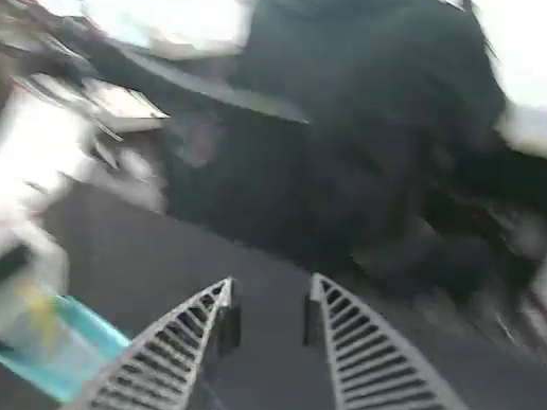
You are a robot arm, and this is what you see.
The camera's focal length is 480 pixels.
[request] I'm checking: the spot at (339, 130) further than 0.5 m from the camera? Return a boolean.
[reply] True
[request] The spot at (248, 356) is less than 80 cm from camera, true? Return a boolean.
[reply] True
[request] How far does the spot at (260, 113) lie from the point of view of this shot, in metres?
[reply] Around 0.650 m.
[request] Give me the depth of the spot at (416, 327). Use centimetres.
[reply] I'd estimate 46.9 cm.
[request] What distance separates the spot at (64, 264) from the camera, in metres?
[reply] I'd estimate 0.519 m.
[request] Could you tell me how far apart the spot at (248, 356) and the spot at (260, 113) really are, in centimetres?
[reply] Roughly 34.2 cm.
